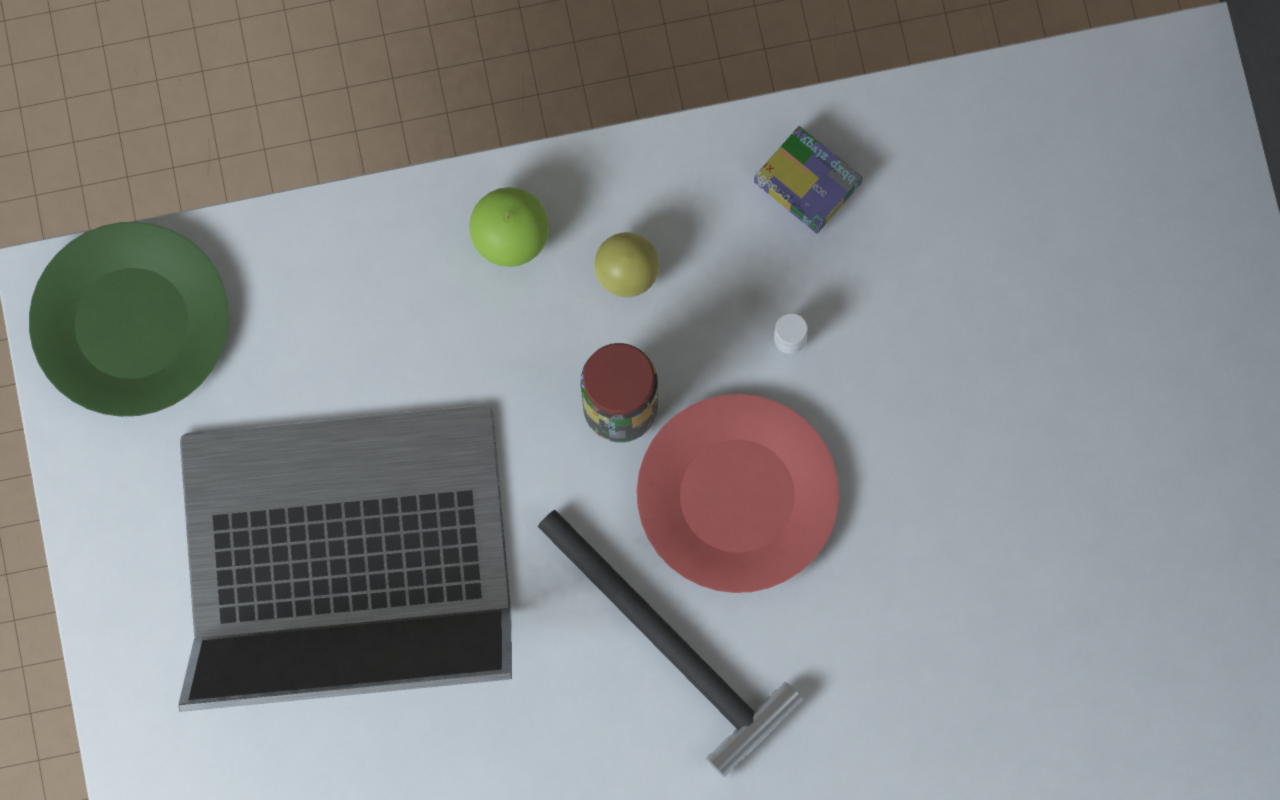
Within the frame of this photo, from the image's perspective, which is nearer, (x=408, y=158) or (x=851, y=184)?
(x=851, y=184)

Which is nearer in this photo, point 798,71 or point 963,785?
point 963,785

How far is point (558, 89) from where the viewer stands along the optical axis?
461.5 centimetres

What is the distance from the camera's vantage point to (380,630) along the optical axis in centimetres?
373.2

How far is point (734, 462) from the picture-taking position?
3804mm

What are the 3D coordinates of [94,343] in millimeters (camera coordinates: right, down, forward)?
(-557, -58, 3835)

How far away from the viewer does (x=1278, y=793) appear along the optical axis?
12.247 ft

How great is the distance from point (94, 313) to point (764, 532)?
0.72 metres

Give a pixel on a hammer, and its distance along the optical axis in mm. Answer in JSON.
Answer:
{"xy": [678, 651], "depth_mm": 3742}

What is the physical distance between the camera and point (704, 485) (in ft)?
12.46

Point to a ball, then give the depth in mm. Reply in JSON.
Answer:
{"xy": [626, 264], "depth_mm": 3784}

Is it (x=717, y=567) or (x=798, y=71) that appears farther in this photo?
(x=798, y=71)

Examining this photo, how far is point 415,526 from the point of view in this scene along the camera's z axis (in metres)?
3.78

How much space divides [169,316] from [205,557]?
0.26 m

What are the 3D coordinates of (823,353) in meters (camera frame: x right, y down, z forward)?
(0.187, -0.047, 3.831)

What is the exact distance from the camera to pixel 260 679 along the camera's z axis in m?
3.62

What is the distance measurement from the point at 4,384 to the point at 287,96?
49.3 cm

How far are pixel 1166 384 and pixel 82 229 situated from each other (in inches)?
56.97

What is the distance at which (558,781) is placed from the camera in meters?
3.74
